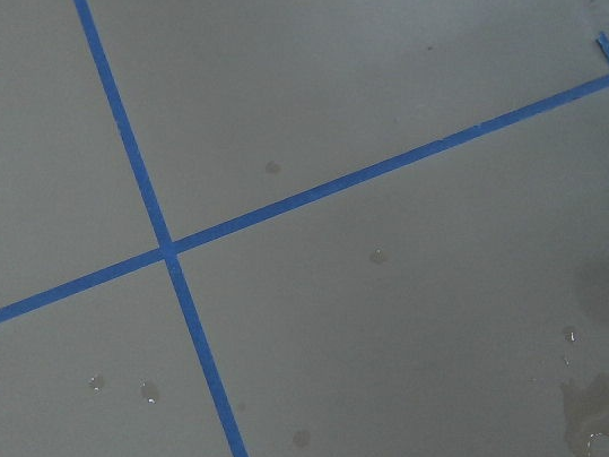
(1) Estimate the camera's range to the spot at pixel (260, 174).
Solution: Roughly 41.6 cm
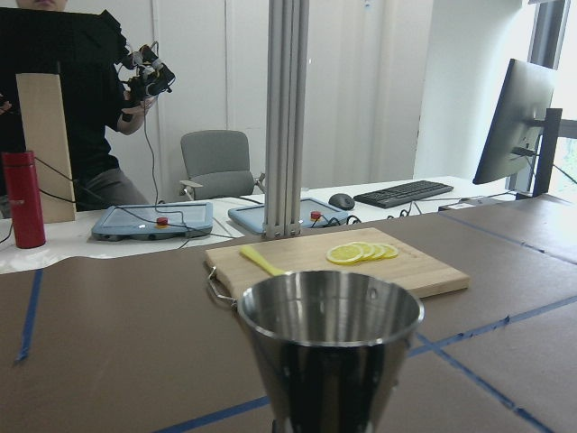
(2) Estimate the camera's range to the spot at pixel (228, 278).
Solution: Roughly 57.5 cm
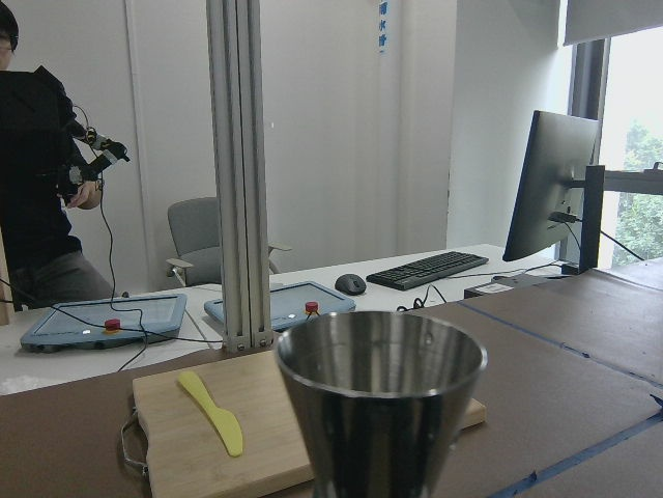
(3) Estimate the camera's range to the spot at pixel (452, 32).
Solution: Roughly 228.6 cm
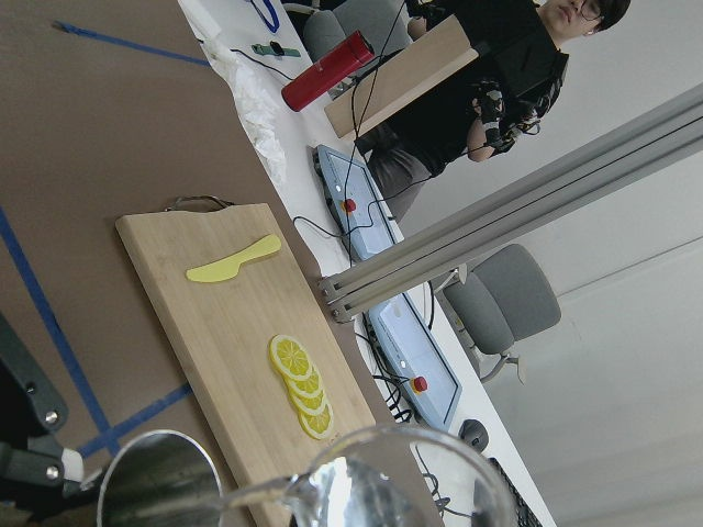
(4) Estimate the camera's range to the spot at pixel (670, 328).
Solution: Roughly 229.9 cm
